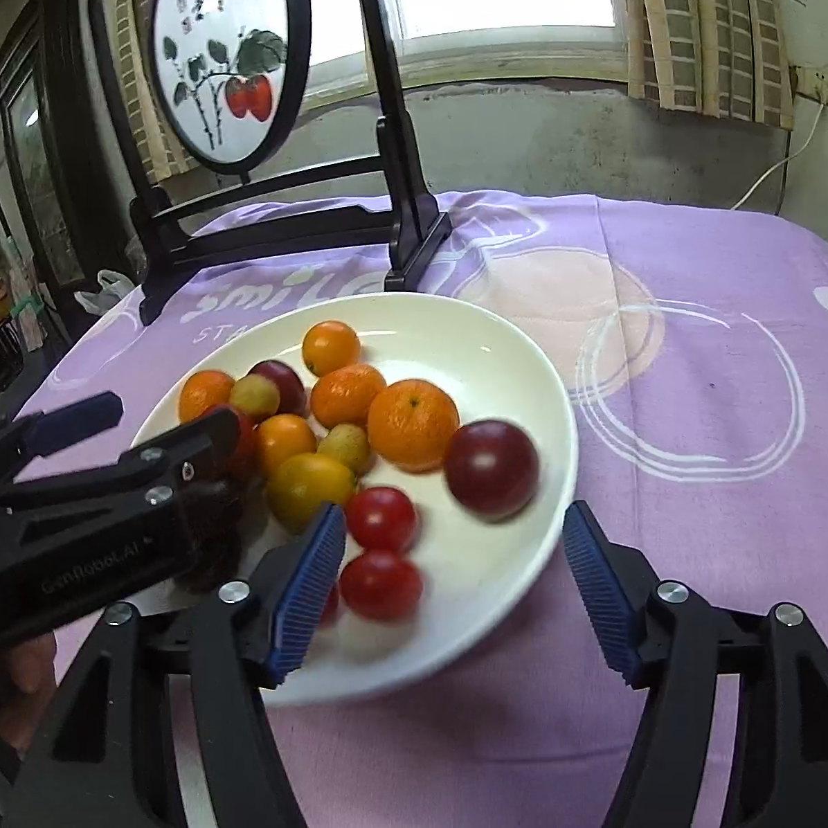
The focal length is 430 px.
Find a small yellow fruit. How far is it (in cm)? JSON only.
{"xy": [347, 442], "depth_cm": 19.9}
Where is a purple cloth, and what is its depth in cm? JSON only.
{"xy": [766, 442], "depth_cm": 18.2}
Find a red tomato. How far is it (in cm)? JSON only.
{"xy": [382, 586], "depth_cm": 14.3}
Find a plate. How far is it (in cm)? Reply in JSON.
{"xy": [478, 567], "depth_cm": 16.5}
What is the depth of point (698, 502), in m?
0.171
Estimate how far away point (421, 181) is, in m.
0.343
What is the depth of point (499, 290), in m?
0.313
